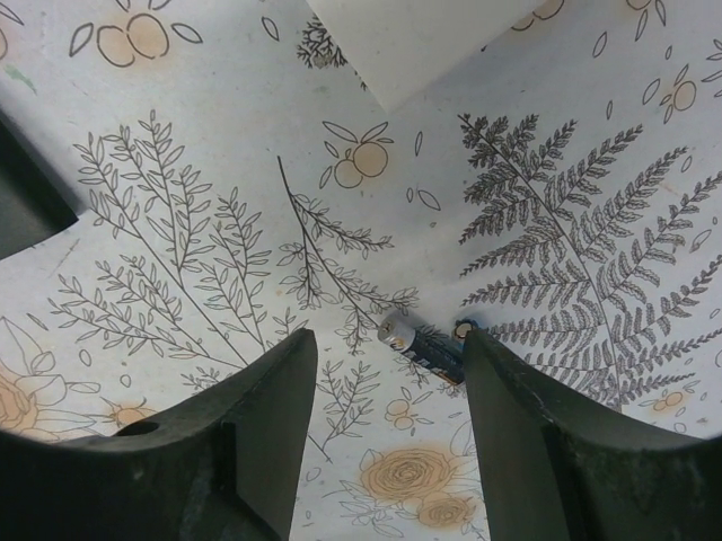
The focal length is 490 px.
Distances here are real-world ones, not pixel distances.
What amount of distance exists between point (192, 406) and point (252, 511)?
2.1cm

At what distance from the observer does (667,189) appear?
0.149m

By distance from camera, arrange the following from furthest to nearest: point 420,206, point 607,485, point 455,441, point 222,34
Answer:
1. point 455,441
2. point 420,206
3. point 222,34
4. point 607,485

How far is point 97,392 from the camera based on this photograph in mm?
180

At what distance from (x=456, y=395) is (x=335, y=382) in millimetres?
50

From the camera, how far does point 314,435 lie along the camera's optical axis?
202 mm

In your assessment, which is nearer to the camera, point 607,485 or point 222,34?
point 607,485

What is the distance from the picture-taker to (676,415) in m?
0.215

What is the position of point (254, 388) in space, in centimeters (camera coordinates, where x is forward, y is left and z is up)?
(9.5, 2.0, -2.3)

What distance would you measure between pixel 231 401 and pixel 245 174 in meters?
0.071

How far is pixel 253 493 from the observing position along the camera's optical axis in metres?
0.084

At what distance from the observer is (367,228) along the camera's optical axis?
150mm

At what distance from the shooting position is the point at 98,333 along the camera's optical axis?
0.542 ft

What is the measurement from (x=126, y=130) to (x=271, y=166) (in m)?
0.037

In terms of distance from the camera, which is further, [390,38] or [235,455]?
[390,38]

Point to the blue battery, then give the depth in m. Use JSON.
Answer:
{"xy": [425, 347], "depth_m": 0.174}

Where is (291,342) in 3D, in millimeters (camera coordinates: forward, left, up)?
(128, 18, -19)

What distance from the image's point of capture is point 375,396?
0.628 feet
